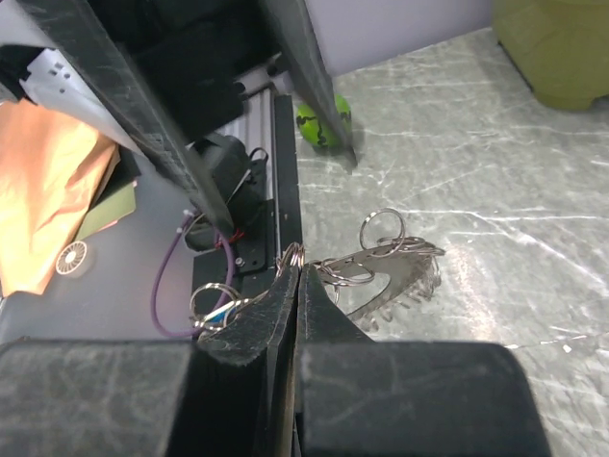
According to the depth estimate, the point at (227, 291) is 49.8 cm from the camera.
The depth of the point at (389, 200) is 50.4 cm.
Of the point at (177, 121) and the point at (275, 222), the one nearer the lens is the point at (177, 121).
